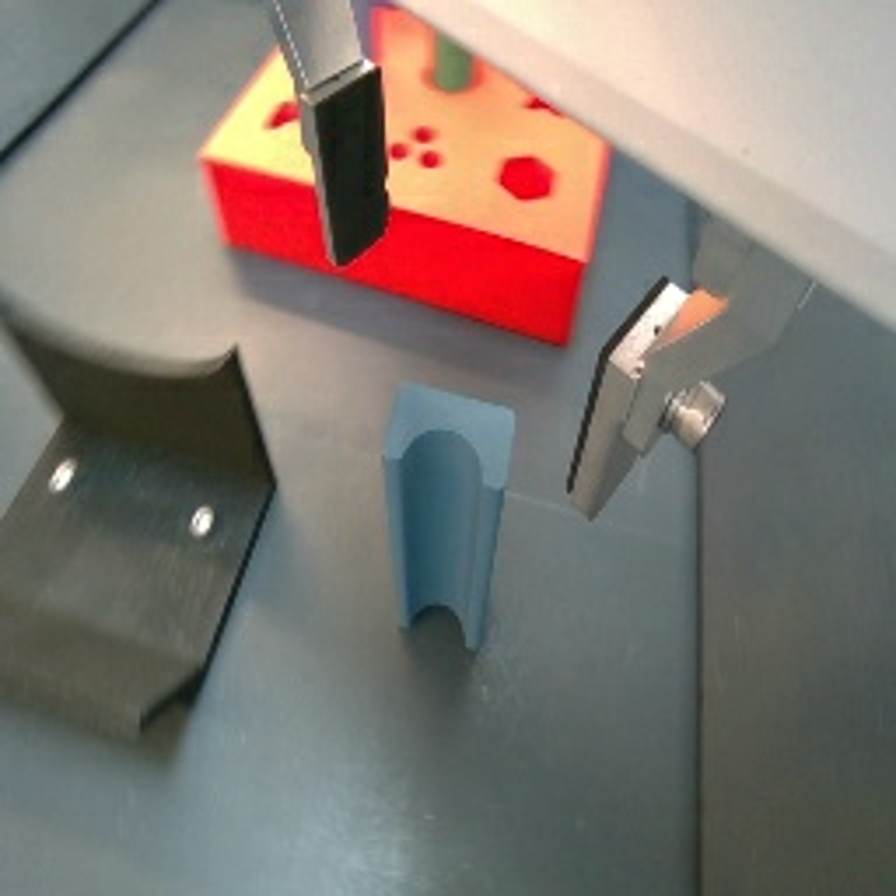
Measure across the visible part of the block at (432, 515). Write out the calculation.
Real size ≈ 3.7 cm
Edge pixels: (389, 509), (500, 525)
Size in the image = √((500 − 389)² + (525 − 509)²) = 112 px
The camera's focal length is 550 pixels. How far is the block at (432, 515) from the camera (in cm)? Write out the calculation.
Distance = focal length × real size / size in the image = 550 × 3.7 / 112 = 18.2 cm
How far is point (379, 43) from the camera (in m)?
0.38
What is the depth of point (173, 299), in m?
0.34
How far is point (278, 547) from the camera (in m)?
0.26
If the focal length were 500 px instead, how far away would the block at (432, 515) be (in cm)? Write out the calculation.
Distance = focal length × real size / size in the image = 500 × 3.7 / 112 = 16.5 cm
